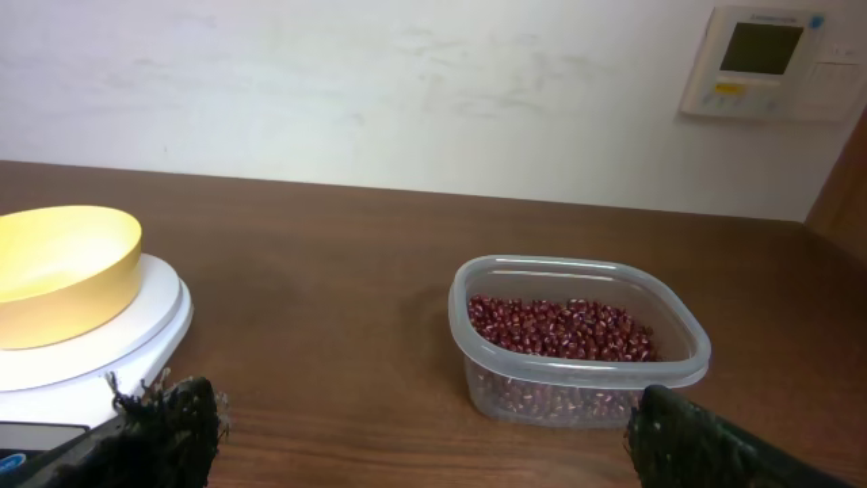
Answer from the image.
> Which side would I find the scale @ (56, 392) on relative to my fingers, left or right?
Left.
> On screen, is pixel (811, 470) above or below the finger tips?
Below.
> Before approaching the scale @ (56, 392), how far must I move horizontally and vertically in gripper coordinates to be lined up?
Left: 8.9 in; down: 4.7 in.
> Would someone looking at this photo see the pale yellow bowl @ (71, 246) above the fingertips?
Yes.
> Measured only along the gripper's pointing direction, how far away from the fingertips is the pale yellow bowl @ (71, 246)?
9.0 in.
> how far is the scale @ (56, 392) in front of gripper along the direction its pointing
5.0 in.
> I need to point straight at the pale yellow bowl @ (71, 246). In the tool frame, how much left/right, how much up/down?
Left: 10.8 in; down: 2.7 in.
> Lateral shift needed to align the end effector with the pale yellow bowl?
Left: 10.8 in.
